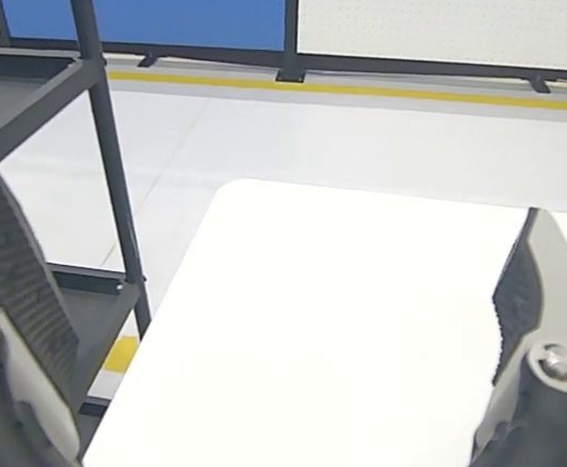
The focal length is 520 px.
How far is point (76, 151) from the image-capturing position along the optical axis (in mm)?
1898

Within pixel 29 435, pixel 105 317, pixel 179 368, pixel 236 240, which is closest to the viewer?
pixel 29 435

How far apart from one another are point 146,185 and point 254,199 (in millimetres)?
1290

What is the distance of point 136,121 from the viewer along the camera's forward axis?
6.970ft

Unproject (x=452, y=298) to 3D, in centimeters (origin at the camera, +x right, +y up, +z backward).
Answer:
(14.0, -5.4, -43.8)

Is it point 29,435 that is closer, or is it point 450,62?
point 29,435

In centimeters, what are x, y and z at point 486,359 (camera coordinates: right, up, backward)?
(14.9, -9.2, -39.1)

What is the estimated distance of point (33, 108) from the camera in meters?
0.466

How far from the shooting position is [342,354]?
0.392 m

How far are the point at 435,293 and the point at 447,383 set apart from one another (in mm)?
88

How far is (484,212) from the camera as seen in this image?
53.2 cm

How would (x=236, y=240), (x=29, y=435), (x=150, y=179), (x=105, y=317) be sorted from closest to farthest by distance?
1. (x=29, y=435)
2. (x=236, y=240)
3. (x=105, y=317)
4. (x=150, y=179)

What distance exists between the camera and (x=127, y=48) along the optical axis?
2.530 metres

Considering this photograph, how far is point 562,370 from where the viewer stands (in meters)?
0.083

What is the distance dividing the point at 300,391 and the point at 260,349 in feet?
0.149

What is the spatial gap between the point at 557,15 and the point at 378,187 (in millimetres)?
1272

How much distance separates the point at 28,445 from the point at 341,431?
0.301 meters

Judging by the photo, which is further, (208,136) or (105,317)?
(208,136)

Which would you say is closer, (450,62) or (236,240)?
(236,240)

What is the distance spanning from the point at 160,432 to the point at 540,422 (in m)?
0.302

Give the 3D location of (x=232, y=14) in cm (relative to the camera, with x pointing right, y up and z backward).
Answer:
(-24.1, 104.4, -237.3)

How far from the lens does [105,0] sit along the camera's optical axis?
2375 millimetres

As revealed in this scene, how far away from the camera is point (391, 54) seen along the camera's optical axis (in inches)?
95.33
